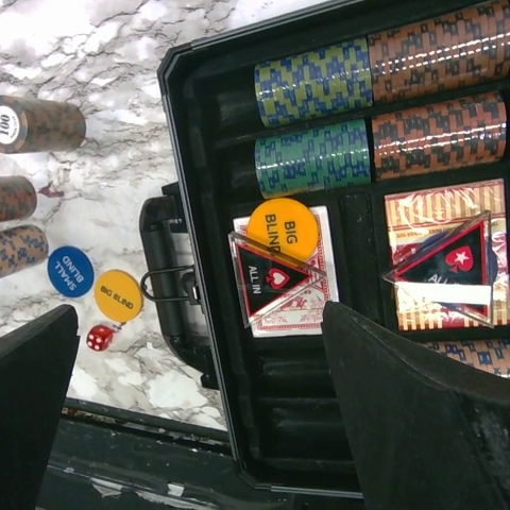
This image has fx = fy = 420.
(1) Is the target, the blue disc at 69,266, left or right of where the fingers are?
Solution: Left
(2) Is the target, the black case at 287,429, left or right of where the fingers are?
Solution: Right
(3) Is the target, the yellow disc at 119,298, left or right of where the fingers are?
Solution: Left
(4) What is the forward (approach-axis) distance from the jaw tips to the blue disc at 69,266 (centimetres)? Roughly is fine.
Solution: ~16 cm
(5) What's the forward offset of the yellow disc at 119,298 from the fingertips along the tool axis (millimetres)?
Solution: ~132 mm
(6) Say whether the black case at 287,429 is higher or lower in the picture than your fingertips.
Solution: Lower
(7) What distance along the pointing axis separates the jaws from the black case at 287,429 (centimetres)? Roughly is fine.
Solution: ~3 cm
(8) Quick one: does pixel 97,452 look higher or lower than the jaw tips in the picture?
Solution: Lower
